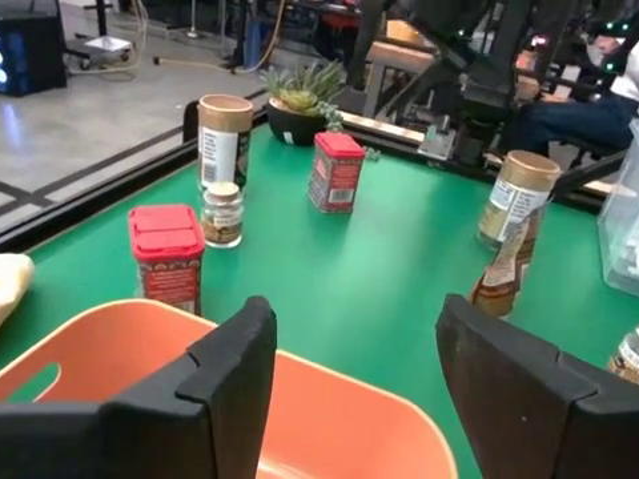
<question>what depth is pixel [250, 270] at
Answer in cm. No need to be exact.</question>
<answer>42 cm</answer>
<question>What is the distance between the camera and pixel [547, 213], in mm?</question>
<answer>666 mm</answer>
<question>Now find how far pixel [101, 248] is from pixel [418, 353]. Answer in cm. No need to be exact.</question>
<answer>31 cm</answer>
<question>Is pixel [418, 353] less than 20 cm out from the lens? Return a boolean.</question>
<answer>false</answer>
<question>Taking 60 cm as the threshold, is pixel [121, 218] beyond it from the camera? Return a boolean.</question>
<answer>false</answer>
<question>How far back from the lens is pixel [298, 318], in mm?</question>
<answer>372 mm</answer>
